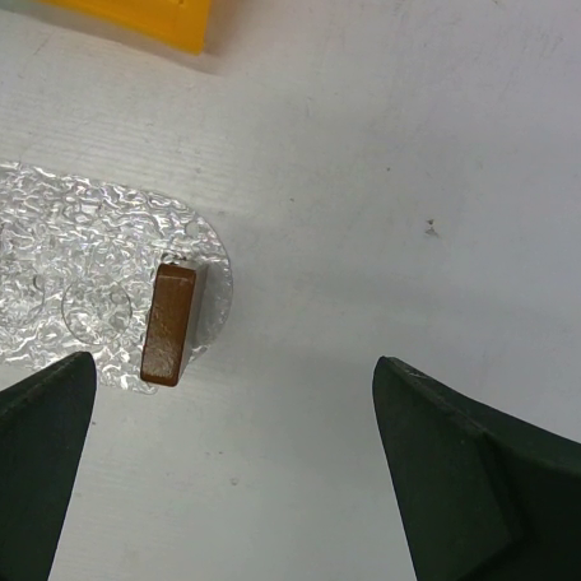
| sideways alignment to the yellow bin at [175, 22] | 3.2 centimeters left |
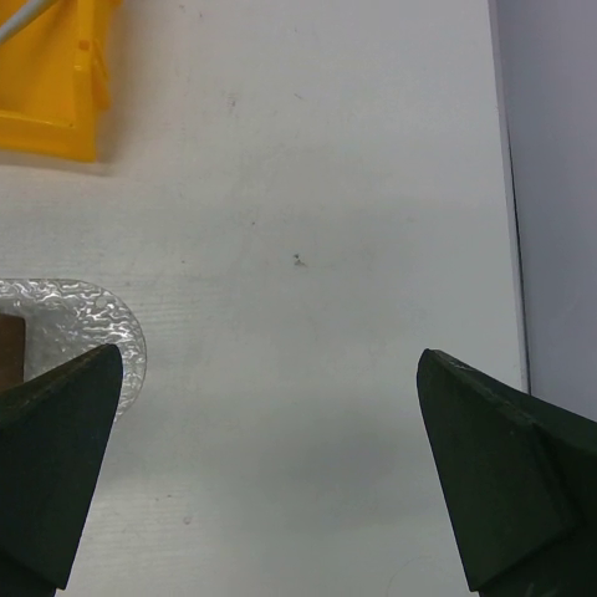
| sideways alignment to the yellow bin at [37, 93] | 18.1 centimeters left |
